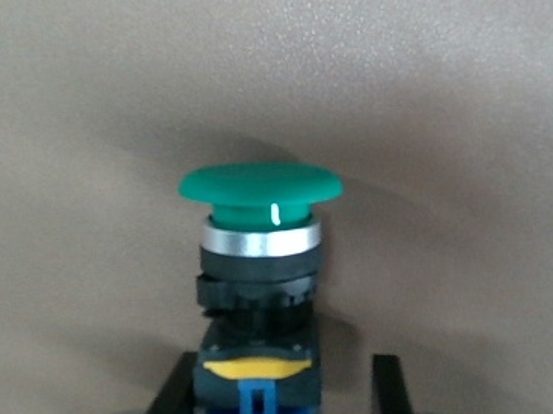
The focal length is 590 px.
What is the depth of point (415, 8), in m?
0.150
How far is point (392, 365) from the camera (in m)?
0.148
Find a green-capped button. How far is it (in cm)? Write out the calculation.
Location: (255, 196)
Edge pixels: (183, 197), (336, 197)
Size in the image = 336 - 183 = 153 px
Actual size ≈ 3.5 cm
Distance = focal length · actual size / size in the image = 590 · 3.5 / 153 = 13.5 cm
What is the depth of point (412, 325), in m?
0.163
